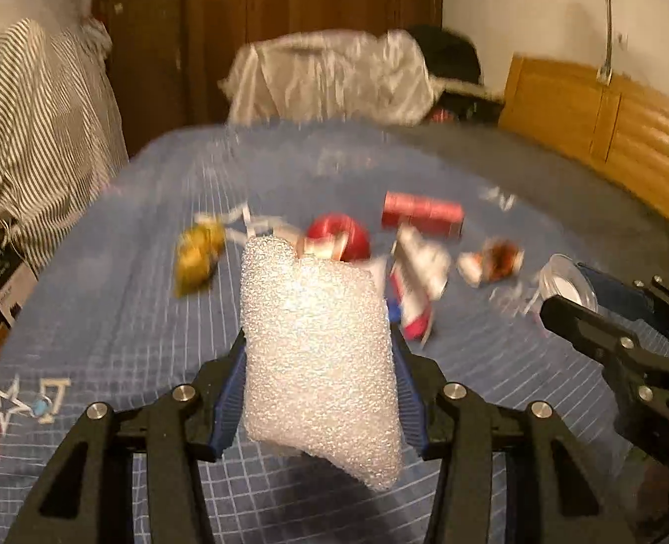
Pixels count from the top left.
Between pixel x=433, y=79 and pixel x=512, y=301, which is further from where the shot was taken?
pixel x=433, y=79

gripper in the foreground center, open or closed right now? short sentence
It's closed around a white foam piece.

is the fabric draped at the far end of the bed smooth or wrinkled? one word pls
wrinkled

camera to pixel x=362, y=104 distance pls
Give it in m.
1.44

Give the depth of the bed seen at x=129, y=330 relative to the camera. Give it in m.
0.26

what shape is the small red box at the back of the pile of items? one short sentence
It's a long rectangular box.

Compute the depth of pixel x=412, y=104 in camera coordinates. Give it in m.
1.44

